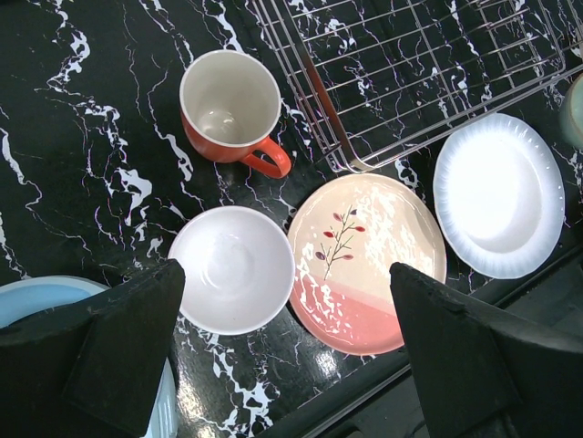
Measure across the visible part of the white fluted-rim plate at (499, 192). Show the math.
Real size ≈ 20.3 cm
Edge pixels: (467, 126), (533, 271)
Size in pixels = √((533 - 467)² + (271 - 126)²) = 159 px
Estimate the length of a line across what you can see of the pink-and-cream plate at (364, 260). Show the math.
Real size ≈ 20.6 cm
Edge pixels: (313, 334), (407, 188)
Size in pixels = √((407 - 313)² + (334 - 188)²) = 174 px
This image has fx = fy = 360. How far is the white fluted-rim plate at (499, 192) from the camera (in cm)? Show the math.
Depth = focal length · real size / size in pixels = 360 · 20.3 / 159 = 46.0 cm
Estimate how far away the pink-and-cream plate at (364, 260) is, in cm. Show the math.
Depth = focal length · real size / size in pixels = 360 · 20.6 / 174 = 42.6 cm
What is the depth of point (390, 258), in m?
0.427
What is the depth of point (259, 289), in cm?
35.7
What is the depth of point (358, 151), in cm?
43.4
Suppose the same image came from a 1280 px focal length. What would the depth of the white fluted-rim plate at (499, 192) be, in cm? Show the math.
Depth = focal length · real size / size in pixels = 1280 · 20.3 / 159 = 163.4 cm
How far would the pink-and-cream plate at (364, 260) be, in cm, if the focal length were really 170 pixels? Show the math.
Depth = focal length · real size / size in pixels = 170 · 20.6 / 174 = 20.1 cm
